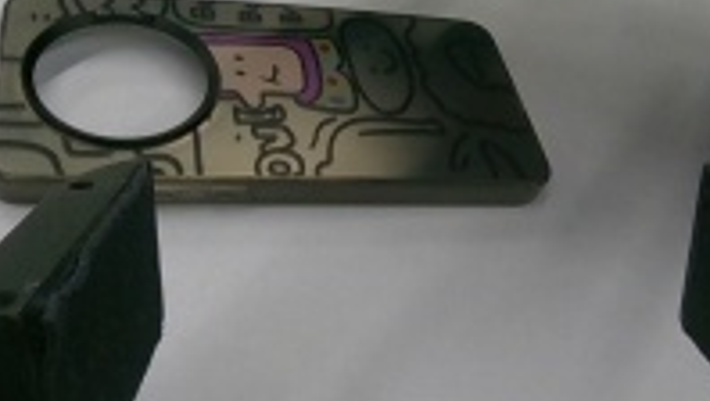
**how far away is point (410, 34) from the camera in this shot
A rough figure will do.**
27cm.

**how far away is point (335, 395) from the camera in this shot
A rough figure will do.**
19cm.

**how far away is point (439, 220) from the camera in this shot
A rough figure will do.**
24cm.

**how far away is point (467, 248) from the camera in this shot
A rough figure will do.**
23cm.

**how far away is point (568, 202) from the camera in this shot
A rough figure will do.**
26cm.

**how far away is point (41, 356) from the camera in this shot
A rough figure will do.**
7cm.

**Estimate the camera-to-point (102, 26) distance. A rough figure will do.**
24cm.

